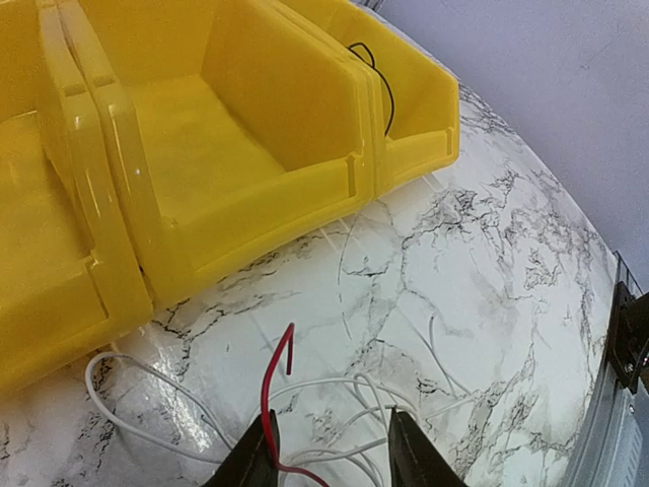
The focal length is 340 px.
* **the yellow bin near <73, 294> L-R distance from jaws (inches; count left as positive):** +3
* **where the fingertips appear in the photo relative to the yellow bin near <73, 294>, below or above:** below
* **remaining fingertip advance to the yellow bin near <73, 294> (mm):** 6
